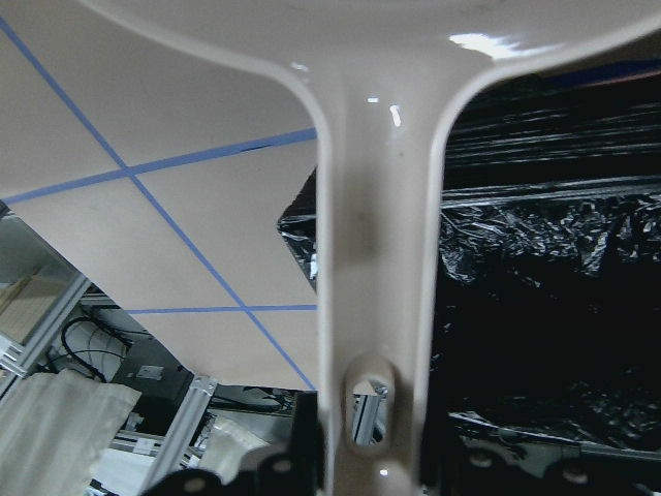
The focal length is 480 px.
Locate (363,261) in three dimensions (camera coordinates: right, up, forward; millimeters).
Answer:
(9, -4, 147)

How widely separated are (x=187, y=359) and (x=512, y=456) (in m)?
0.782

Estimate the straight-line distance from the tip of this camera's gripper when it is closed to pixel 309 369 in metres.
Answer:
0.580

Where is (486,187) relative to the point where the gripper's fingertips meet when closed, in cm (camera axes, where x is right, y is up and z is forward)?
(7.1, 9.1, 9.8)

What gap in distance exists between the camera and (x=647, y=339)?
38.4cm

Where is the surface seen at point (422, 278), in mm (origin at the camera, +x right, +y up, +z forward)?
(27, -9, 144)

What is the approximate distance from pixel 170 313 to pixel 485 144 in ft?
1.836

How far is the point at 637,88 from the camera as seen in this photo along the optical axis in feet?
0.883

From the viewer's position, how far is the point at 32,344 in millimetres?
1189

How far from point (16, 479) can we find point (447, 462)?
210.2 centimetres

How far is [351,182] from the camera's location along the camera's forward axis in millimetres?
141

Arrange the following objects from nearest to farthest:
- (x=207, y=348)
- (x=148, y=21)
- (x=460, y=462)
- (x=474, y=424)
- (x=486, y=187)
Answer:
1. (x=460, y=462)
2. (x=148, y=21)
3. (x=486, y=187)
4. (x=474, y=424)
5. (x=207, y=348)

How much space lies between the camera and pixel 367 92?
0.139 m

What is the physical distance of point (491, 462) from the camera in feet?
0.365

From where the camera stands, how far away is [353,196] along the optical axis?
0.142 m

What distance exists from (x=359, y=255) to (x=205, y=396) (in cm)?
78.6

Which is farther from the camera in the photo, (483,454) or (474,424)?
(474,424)

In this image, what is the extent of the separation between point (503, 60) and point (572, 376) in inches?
12.63

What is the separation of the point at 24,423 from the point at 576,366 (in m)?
2.103

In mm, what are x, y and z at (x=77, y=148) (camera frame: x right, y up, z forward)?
(-255, 102, 481)

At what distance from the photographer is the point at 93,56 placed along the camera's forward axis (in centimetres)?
38.7

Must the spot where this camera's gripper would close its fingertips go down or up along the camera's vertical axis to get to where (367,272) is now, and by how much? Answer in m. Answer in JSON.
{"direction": "up", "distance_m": 0.051}

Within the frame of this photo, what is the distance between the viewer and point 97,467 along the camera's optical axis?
1.660m

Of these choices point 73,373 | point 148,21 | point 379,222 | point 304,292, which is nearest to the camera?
point 379,222

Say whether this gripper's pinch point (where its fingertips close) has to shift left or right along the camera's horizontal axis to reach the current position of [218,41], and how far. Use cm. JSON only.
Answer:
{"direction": "left", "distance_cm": 5.1}

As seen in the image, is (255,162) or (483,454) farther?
(255,162)

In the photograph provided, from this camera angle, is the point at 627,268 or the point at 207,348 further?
the point at 207,348
